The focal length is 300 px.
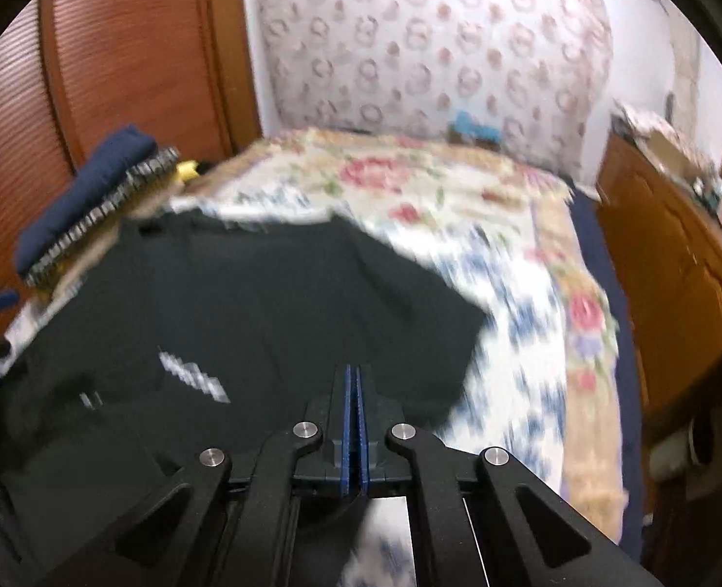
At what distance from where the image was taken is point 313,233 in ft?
0.916

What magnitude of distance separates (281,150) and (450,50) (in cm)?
119.8

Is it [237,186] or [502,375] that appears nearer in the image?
[502,375]

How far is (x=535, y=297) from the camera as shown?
0.752 feet

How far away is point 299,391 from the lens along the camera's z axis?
6.98 inches

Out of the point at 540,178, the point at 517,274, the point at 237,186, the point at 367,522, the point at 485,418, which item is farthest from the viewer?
the point at 540,178

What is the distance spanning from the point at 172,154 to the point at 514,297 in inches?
18.32

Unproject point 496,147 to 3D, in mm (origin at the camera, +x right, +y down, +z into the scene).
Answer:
(758, -804, 1418)

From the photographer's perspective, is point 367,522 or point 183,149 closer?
point 367,522

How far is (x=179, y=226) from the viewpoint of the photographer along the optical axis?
305 mm

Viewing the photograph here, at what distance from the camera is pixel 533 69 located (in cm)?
114.5

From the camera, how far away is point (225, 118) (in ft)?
3.565

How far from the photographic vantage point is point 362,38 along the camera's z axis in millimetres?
1358

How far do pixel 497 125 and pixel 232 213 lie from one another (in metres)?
1.775

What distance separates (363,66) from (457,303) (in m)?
1.932

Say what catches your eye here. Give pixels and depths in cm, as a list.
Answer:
- flowered bed cover (529, 282): 24.1 cm
- shirt (241, 321): 21.6 cm

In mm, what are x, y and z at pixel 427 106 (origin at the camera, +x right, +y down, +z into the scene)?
(424, -1161, 1584)

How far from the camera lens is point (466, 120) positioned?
5.059 feet
